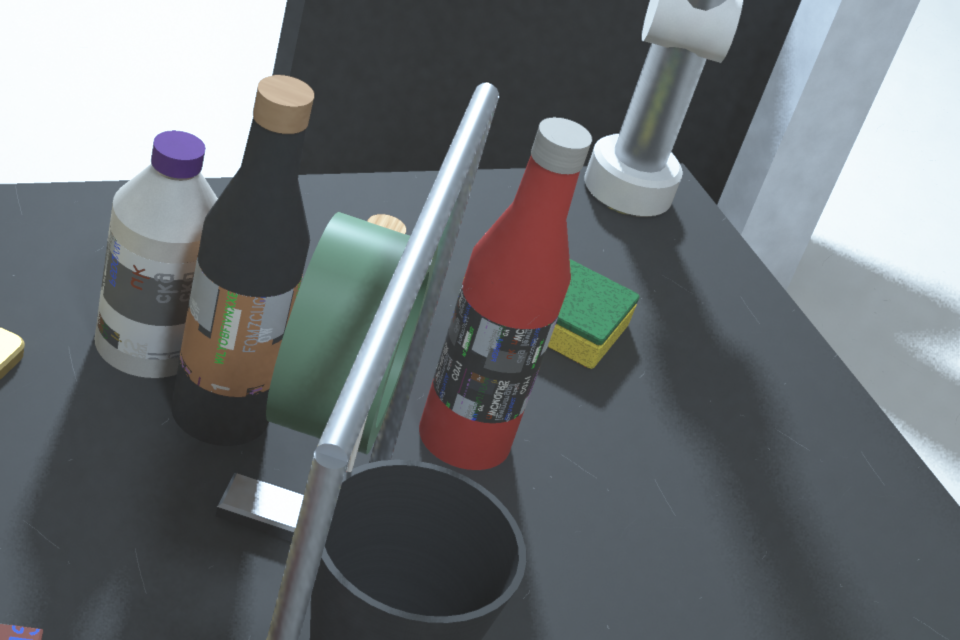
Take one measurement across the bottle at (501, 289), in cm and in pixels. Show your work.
Real size ~ 5.9 cm
Opposite edges: (464, 277), (560, 309)
Apparent size = sqrt((560 - 464)**2 + (309 - 277)**2) = 101 px
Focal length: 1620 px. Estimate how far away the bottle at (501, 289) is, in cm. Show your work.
Distance = focal length * real size / apparent size = 1620 * 5.9 / 101 = 94.6 cm
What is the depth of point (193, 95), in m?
2.417
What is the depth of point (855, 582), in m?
1.008
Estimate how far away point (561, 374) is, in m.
1.097
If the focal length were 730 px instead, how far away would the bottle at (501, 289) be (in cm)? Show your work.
Distance = focal length * real size / apparent size = 730 * 5.9 / 101 = 42.6 cm
